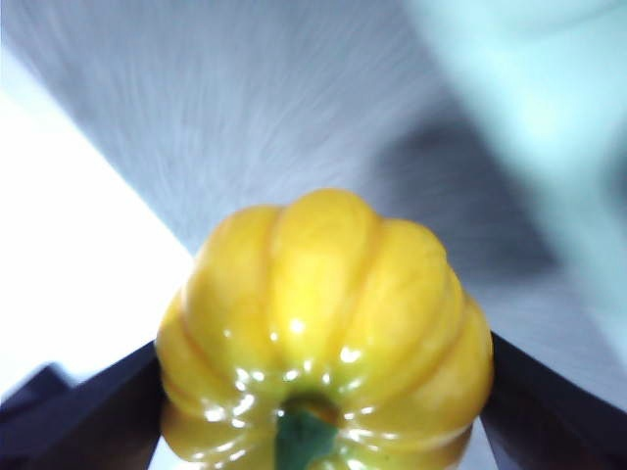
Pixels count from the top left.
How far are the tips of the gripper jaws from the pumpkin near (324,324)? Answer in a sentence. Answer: Distance from the claw tips to the pumpkin near (324,324) is estimated at 0.048 metres.
